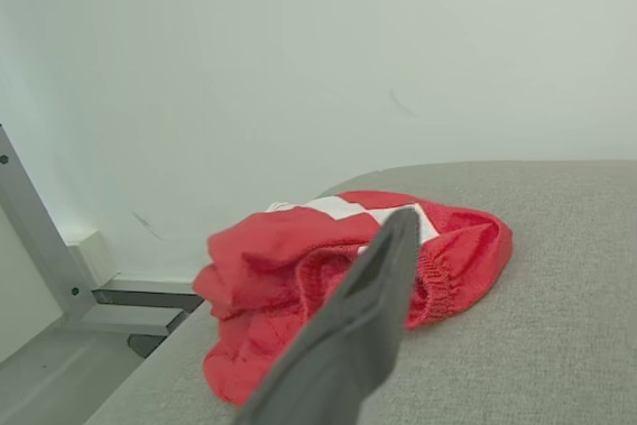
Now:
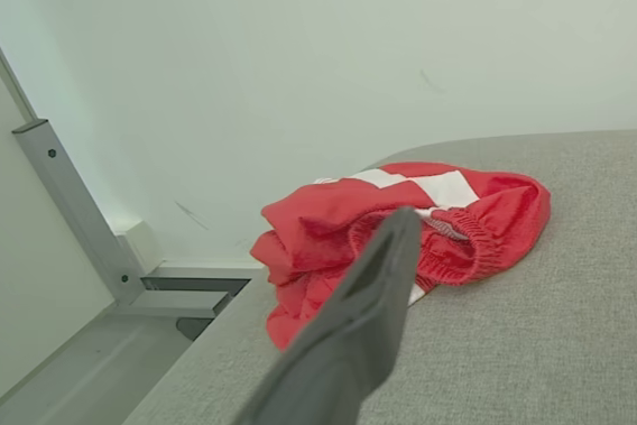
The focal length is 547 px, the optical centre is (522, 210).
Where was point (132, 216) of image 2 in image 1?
[87, 226]
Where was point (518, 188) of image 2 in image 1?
[478, 226]
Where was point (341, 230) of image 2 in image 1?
[287, 266]
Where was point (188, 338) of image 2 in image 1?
[140, 355]
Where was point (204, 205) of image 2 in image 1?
[163, 218]
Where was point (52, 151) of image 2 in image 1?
[3, 158]
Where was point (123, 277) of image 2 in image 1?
[74, 290]
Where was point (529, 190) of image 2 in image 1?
[490, 227]
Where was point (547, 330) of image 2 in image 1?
[498, 382]
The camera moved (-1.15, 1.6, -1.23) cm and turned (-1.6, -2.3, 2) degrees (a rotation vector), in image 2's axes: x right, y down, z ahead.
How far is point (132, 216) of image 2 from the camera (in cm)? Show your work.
In image 1: (87, 226)
Lens distortion: too large to triangulate
Depth ~ 91.3 cm
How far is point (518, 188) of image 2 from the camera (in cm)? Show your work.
In image 1: (478, 226)
Lens distortion: small
Without the rotation = (478, 226) rotated by (1.6, 2.3, -2) degrees = (500, 212)
Disparity in y = 212 - 188 = 24 px
Pixels from centre = 212 - 210 = 2 px
Depth = (focal length * move down - pixels from centre * move ahead) / disparity = (547 * 1.6 - 2 * (-1.23)) / 24 = (875.2 - (-2.46)) / 24 = 877.66 / 24 = 36.6 cm
